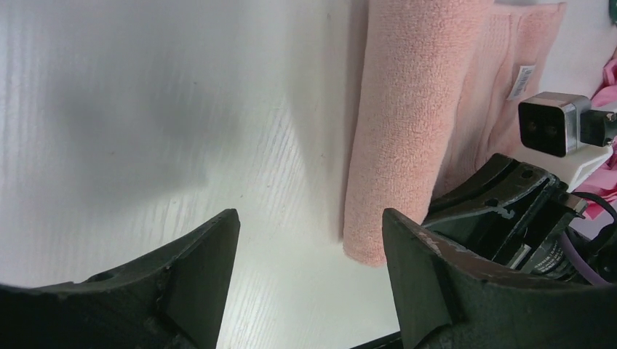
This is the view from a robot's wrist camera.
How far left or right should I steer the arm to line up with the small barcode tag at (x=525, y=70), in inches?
right 8 inches
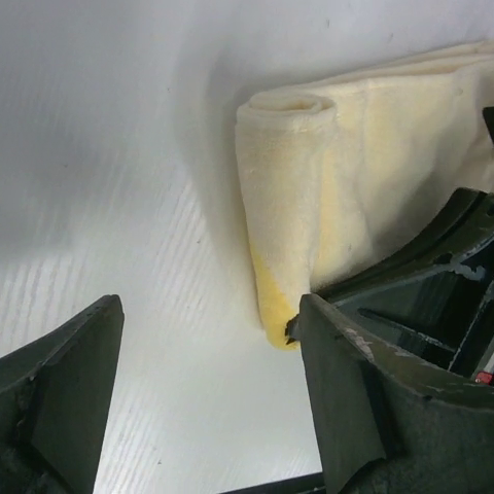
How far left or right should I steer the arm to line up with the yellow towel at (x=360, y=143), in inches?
right 3 inches
